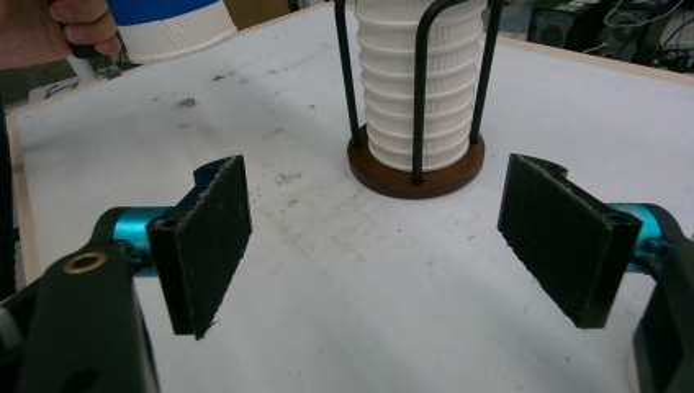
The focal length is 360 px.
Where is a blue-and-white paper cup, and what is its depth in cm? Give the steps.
Position in the image: (167, 28)
Edge pixels: (120, 31), (234, 31)
Span in the image = 234 - 120 = 114 px
Real span ≈ 7.2 cm
Distance = focal length · real span / span in the image = 360 · 7.2 / 114 = 22.7 cm
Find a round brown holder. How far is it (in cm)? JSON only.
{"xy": [383, 179], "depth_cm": 25.5}
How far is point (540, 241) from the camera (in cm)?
9.0
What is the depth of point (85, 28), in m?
0.279
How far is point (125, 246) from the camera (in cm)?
7.7
